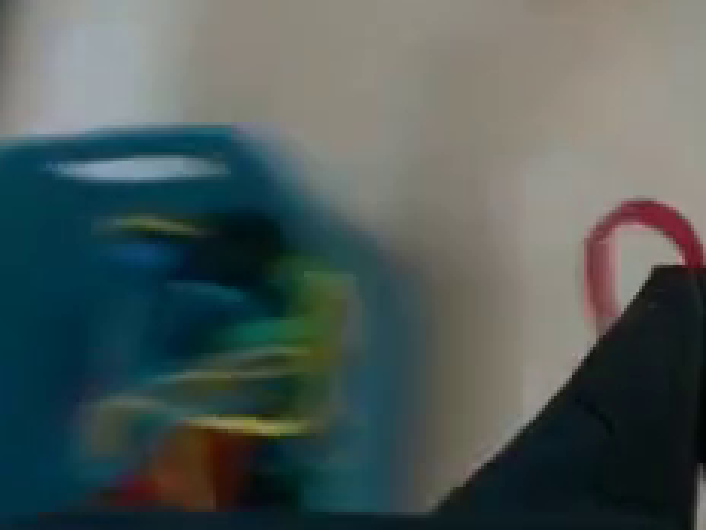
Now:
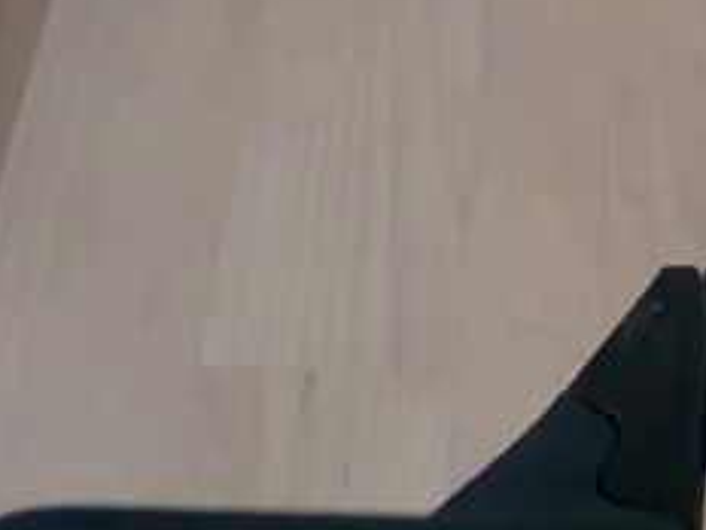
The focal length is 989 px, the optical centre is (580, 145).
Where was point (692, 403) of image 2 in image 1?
on the gripper
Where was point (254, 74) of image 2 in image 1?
out of view
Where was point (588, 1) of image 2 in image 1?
out of view
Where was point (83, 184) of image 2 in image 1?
out of view
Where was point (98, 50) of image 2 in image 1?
out of view
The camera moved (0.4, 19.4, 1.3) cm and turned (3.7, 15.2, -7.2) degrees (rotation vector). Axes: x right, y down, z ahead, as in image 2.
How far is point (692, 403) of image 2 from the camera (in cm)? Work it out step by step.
In image 1: it moves with the camera, so can't triangulate
Estimated depth ≈ 7.3 cm
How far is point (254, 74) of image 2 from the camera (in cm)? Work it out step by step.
In image 1: out of view, so can't triangulate
Estimated depth ≈ 19.5 cm
